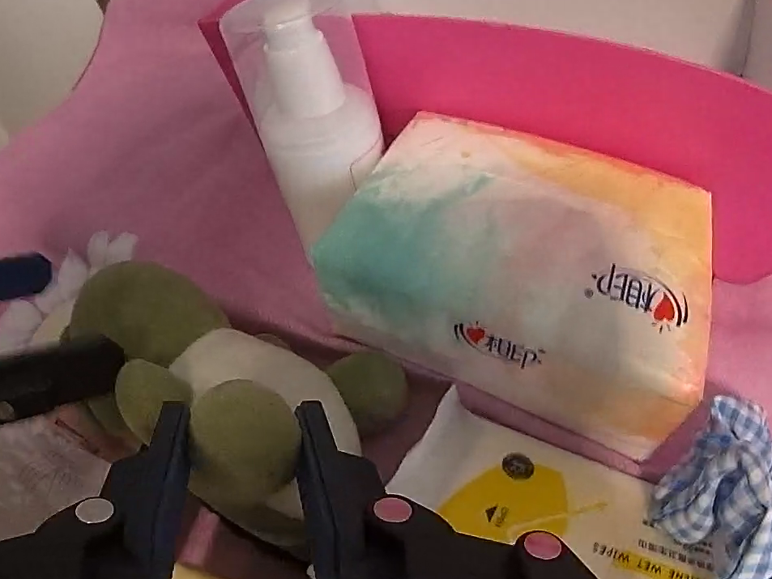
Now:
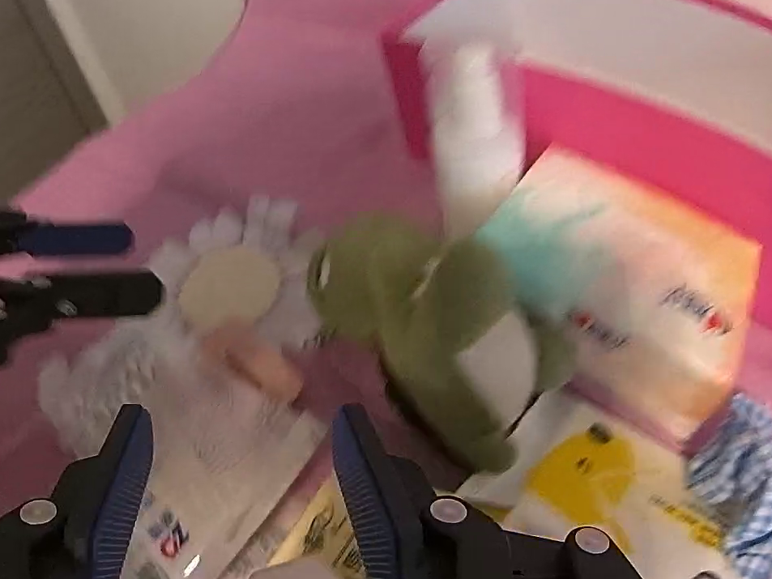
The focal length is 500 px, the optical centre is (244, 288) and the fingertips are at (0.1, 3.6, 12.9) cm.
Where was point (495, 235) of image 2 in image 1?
[345, 237]
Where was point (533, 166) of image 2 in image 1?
[395, 141]
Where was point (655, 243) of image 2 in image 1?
[567, 214]
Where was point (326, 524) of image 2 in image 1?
out of view
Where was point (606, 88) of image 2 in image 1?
[476, 28]
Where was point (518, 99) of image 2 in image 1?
[360, 61]
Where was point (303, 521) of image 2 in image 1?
out of view
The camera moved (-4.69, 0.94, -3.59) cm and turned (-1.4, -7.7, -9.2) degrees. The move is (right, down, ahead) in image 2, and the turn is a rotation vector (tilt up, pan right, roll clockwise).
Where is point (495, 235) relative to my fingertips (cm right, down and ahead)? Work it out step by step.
Same point in image 1: (345, 237)
Lens distortion: too large to triangulate
Depth by eye: about 18.1 cm
Right of the camera: about 10.0 cm
Down from the camera: about -2.1 cm
Offset = (right, down, depth) - fingertips = (10.0, -2.1, 18.1) - (0.1, 3.6, 12.9) = (9.9, -5.7, 5.2) cm
Between the fingers? no
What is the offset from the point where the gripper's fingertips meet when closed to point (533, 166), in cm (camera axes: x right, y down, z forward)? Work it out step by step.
Same point in image 1: (395, 141)
Lens distortion: too large to triangulate
Depth by eye: about 20.0 cm
Right of the camera: about 13.5 cm
Down from the camera: about -5.7 cm
Offset = (right, down, depth) - fingertips = (13.5, -5.7, 20.0) - (0.1, 3.6, 12.9) = (13.4, -9.3, 7.1) cm
Between the fingers? no
